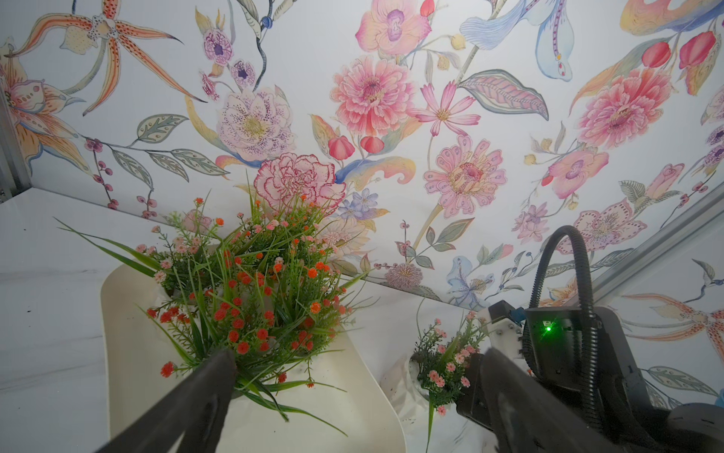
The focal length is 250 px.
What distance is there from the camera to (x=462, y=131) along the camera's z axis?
411mm

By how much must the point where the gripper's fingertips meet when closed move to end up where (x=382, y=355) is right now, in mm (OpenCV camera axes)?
(42, 176, 359)

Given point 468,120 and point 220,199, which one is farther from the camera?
point 220,199

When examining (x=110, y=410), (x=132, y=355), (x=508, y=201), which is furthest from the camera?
(x=508, y=201)

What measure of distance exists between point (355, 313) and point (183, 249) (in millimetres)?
321

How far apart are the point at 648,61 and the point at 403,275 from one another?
20.16 inches

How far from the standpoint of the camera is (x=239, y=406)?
1.046 feet

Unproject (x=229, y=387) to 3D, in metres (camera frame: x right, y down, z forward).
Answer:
(-0.047, 0.057, 0.092)

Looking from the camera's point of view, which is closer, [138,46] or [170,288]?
[170,288]

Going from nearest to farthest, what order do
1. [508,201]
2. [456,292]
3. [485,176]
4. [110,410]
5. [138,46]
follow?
[110,410]
[138,46]
[485,176]
[508,201]
[456,292]

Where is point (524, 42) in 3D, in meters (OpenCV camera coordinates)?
(0.230, -0.232, 0.352)

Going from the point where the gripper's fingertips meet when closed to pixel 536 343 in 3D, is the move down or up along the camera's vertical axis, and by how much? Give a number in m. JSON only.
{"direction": "down", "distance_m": 0.055}

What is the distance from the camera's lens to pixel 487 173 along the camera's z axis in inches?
17.79

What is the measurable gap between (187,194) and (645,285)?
97.0 cm

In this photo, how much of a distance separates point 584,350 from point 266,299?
11.18 inches

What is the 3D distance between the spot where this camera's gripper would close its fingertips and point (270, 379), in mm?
191

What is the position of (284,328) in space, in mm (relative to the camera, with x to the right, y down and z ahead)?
(-75, 102, 257)

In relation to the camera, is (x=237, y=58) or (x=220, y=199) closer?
(x=237, y=58)

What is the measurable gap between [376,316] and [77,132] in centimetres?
57.7

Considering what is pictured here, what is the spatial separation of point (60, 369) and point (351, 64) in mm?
486

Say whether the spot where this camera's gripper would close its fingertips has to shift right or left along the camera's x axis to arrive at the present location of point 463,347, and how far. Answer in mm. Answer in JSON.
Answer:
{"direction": "right", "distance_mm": 127}

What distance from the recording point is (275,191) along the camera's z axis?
457mm

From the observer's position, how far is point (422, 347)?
1.145 ft

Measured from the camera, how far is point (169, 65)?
0.35 meters

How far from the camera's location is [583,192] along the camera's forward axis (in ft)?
1.59

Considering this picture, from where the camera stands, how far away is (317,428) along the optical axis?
0.34m

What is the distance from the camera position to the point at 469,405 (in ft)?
0.94
